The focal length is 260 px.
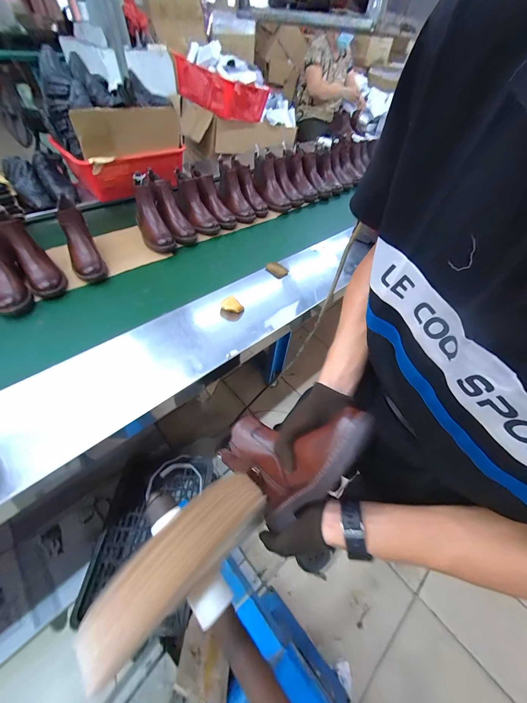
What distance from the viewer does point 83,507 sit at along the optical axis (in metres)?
1.013

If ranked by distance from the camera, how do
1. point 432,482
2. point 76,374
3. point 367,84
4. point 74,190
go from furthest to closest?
1. point 367,84
2. point 74,190
3. point 76,374
4. point 432,482

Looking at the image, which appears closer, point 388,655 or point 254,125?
point 388,655

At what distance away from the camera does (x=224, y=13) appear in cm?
143.8

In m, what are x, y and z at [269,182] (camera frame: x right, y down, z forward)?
(0.026, -0.741, 1.127)

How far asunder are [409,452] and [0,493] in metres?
0.638

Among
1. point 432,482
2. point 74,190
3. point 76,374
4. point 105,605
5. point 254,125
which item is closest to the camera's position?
point 105,605

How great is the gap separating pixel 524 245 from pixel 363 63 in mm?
2805

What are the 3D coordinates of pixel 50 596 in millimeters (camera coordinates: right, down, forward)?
(-706, 810, 852)

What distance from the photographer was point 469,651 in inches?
34.96

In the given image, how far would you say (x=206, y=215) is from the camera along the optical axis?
3.188ft

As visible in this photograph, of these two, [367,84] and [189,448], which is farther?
[367,84]

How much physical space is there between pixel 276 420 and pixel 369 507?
99.7 centimetres

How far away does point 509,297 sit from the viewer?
0.171 m

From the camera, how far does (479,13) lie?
0.153m

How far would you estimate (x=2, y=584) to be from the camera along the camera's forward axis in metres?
0.859

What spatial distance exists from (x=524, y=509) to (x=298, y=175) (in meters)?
1.355

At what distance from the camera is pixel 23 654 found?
78.4cm

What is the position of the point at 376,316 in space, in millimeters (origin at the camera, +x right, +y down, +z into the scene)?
(137, -42, 312)

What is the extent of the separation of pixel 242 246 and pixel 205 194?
23.1cm

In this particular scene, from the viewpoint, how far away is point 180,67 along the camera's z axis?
1193 millimetres

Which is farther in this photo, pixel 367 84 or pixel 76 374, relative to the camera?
pixel 367 84

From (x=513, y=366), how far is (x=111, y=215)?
134.8 centimetres
